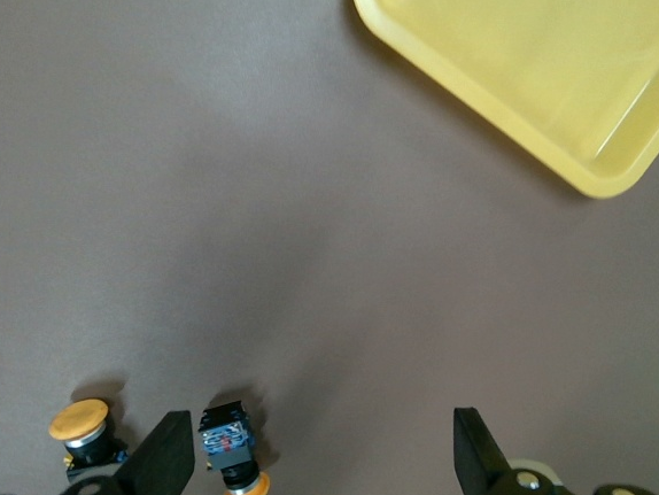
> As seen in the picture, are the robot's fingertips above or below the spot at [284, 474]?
above
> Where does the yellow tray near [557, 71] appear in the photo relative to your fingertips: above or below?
above
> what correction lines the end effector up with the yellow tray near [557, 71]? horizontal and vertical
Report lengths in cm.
right: 16.7 centimeters, then up: 17.9 centimeters
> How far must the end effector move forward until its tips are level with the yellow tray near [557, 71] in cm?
about 18.9 centimeters
